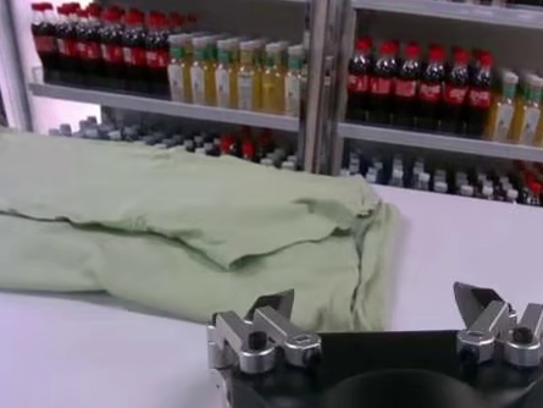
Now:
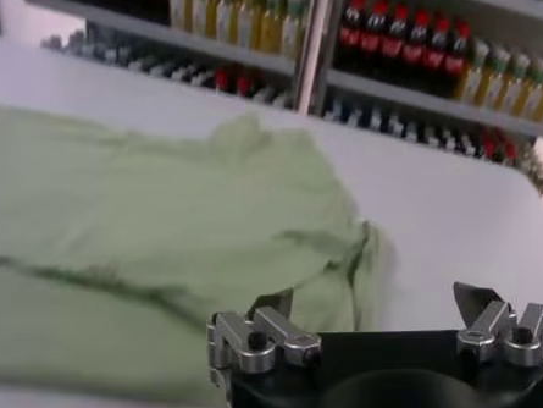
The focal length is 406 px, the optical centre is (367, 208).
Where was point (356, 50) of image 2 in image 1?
[367, 97]
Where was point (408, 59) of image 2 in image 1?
[426, 99]
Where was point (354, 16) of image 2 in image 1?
[361, 62]
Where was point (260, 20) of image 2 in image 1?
[261, 79]
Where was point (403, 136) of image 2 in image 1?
[430, 185]
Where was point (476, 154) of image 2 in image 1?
[520, 197]
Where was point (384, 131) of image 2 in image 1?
[409, 182]
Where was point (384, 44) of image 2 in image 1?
[398, 86]
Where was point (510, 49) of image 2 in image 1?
out of view
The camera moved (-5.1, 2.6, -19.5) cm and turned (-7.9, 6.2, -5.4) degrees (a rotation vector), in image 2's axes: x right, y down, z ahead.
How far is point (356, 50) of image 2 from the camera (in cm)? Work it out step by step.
Same point in image 1: (367, 97)
Lens distortion: small
Without the rotation = (367, 97) rotated by (7.9, -6.2, 5.4) degrees = (336, 32)
Shift in x = 336 - 356 = -20 px
Pixels from centre = 336 - 367 = -31 px
Depth = (focal length · move right - pixels from centre · move ahead) / shift = (406 · (-5.1) - (-31) · (-19.5)) / (-20) = (-2070.6 - 604.5) / (-20) = -2675.1 / (-20) = 133.8 cm
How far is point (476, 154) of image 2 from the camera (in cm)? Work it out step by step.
Same point in image 1: (520, 197)
Lens distortion: small
Without the rotation = (520, 197) rotated by (7.9, -6.2, 5.4) degrees = (476, 154)
Shift in x = 476 - 476 = 0 px, too small to triangulate
Depth ≈ 147.5 cm
